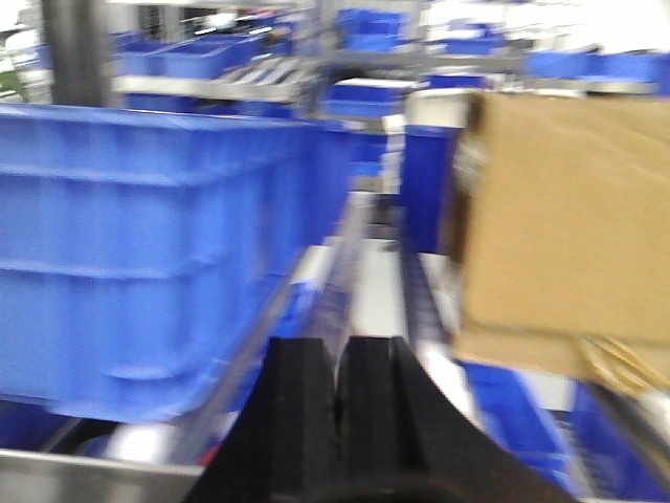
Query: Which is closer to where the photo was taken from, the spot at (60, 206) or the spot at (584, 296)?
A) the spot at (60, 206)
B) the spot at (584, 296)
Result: A) the spot at (60, 206)
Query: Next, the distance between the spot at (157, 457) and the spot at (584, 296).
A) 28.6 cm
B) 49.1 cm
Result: A) 28.6 cm
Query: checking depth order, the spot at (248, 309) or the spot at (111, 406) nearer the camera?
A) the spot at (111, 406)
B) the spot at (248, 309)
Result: A) the spot at (111, 406)
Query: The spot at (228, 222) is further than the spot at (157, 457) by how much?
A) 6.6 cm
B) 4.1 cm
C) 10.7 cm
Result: A) 6.6 cm
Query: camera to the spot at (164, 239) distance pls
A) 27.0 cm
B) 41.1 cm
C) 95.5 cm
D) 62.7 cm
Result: A) 27.0 cm
